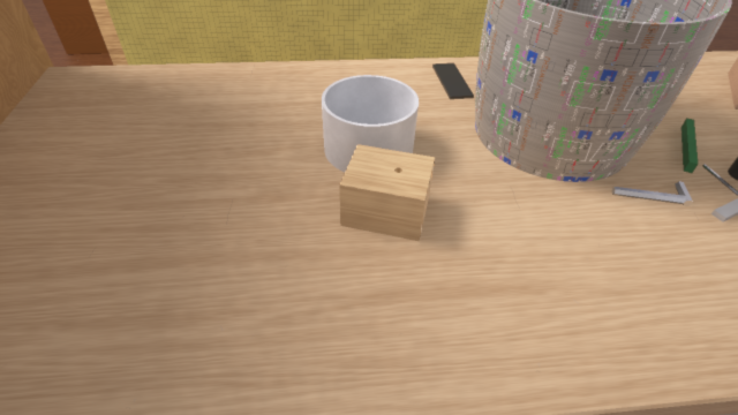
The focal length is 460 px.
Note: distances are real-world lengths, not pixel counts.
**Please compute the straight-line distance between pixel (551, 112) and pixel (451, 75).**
24.2 centimetres

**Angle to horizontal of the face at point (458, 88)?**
0°

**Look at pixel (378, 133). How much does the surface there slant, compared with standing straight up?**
0°

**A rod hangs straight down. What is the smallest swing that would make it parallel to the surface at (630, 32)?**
0°

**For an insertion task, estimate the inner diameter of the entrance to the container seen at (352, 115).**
9.6 centimetres

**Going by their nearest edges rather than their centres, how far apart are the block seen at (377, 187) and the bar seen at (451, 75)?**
20.0 centimetres

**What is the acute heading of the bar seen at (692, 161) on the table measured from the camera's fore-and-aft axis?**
24°

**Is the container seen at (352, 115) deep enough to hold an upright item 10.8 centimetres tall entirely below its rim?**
No

